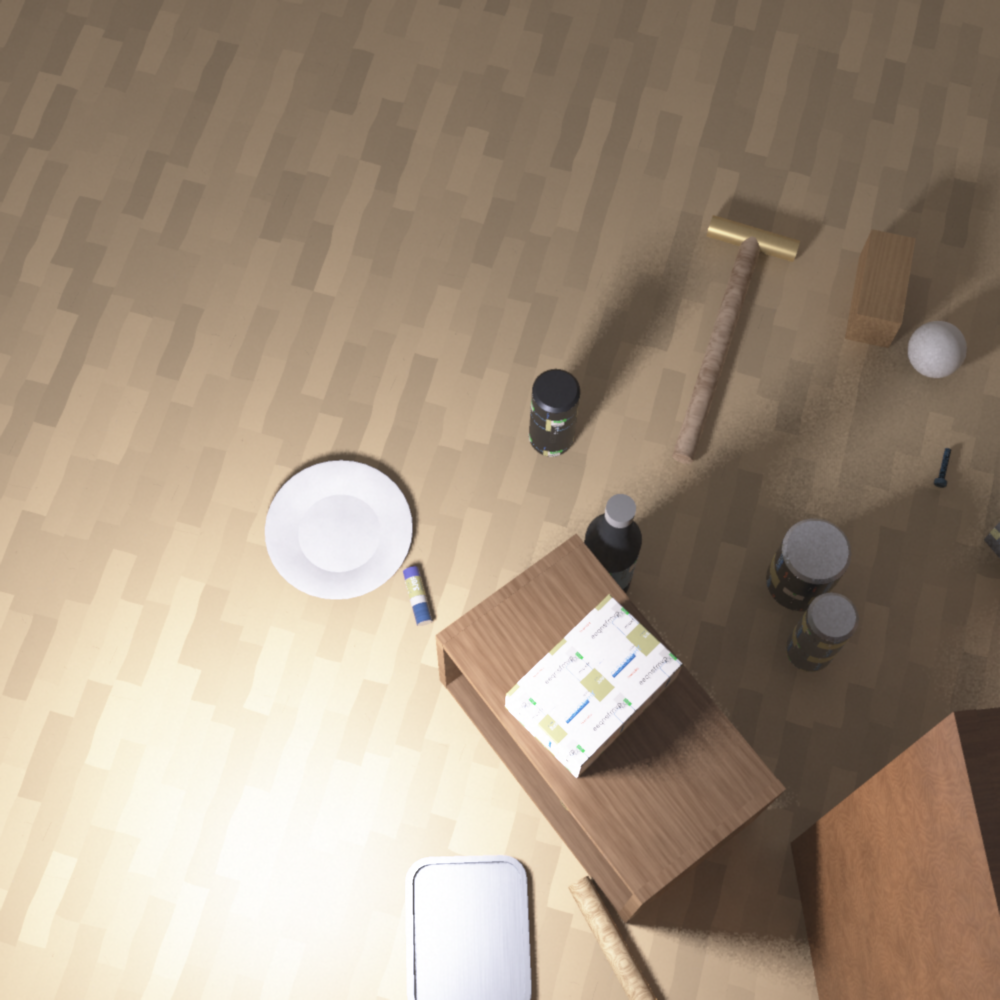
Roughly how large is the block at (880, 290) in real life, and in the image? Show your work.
Physical size ≈ 13.2 cm
Opposite edges: (871, 343), (890, 233)
Size in pixels = √((890 - 871)² + (343 - 233)²) = 112 px
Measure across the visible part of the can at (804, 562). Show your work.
Physical size ≈ 7.1 cm
Opposite edges: (780, 546), (836, 584)
Size in pixels = √((836 - 780)² + (584 - 546)²) = 68 px
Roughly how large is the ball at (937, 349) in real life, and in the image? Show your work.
Physical size ≈ 6.5 cm
Opposite edges: (908, 349), (966, 349)
Size in pixels = 966 - 908 = 58 px
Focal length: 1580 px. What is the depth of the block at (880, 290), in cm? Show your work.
Depth = focal length · physical size / size in pixels = 1580 · 13.2 / 112 = 186.2 cm
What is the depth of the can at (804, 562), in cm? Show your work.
Depth = focal length · physical size / size in pixels = 1580 · 7.1 / 68 = 165.0 cm
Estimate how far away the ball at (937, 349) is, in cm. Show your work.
Depth = focal length · physical size / size in pixels = 1580 · 6.5 / 58 = 177.1 cm
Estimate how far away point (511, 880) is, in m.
1.662
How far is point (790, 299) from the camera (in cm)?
191.1
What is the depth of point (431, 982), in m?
1.625
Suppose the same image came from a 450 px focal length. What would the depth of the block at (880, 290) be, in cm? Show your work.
Depth = focal length · physical size / size in pixels = 450 · 13.2 / 112 = 53.0 cm
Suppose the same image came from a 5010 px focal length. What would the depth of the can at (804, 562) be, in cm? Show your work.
Depth = focal length · physical size / size in pixels = 5010 · 7.1 / 68 = 523.1 cm
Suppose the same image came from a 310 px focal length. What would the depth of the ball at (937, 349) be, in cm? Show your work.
Depth = focal length · physical size / size in pixels = 310 · 6.5 / 58 = 34.7 cm
